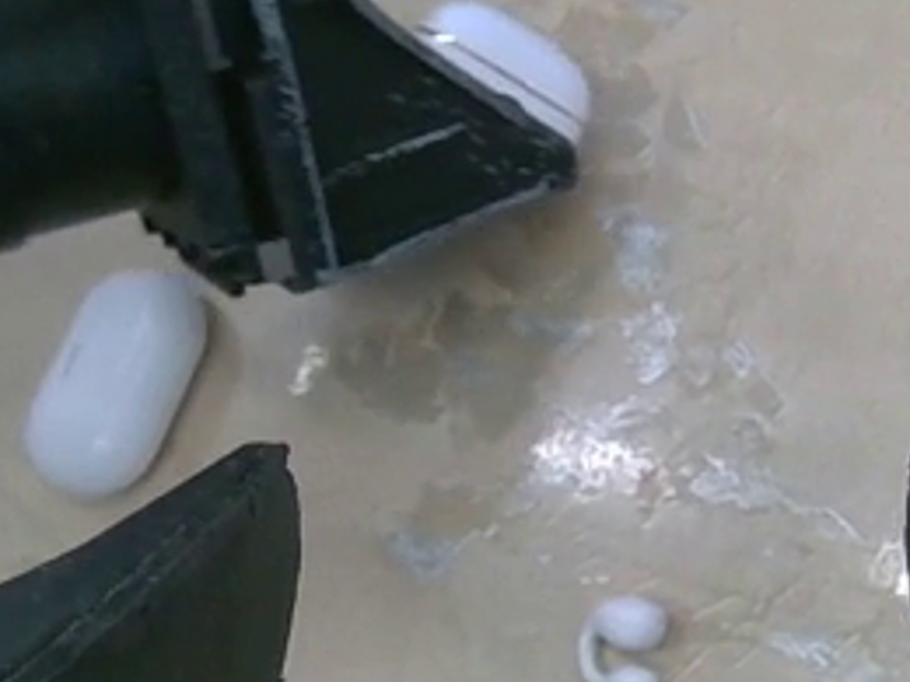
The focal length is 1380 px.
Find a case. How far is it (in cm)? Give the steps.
Location: (519, 61)
Opposite edges: (436, 7), (588, 113)
Span in the image = sqrt((588 - 436)^2 + (113 - 7)^2) = 185 px
True span ≈ 5.0 cm
Distance from the camera = focal length * true span / span in the image = 1380 * 5.0 / 185 = 37.3 cm
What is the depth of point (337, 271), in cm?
30.8
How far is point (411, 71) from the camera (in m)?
0.316
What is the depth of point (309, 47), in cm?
29.8
